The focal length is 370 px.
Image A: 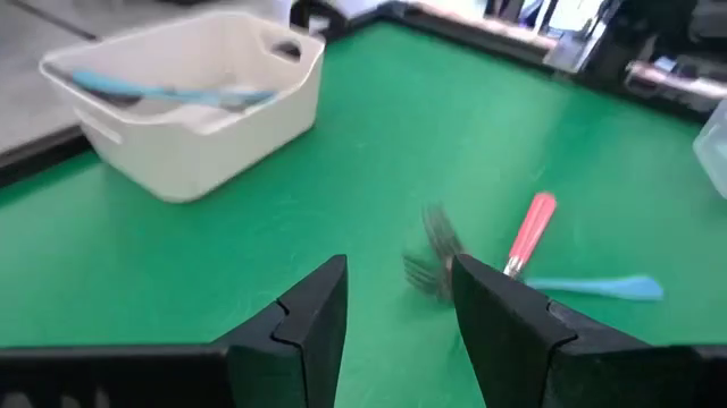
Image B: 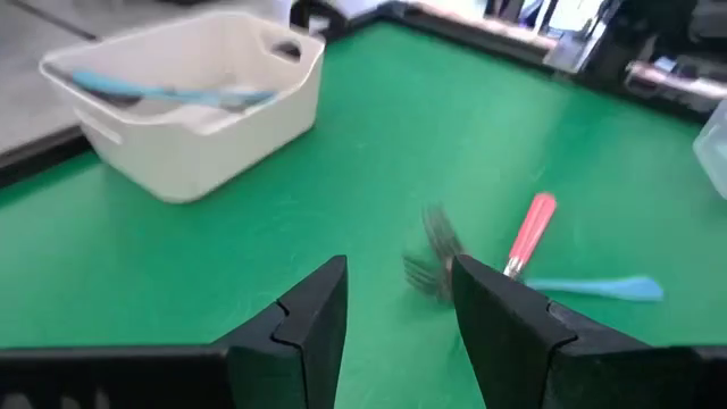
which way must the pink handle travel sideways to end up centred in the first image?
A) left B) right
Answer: A) left
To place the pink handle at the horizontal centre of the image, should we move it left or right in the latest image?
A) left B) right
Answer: A) left
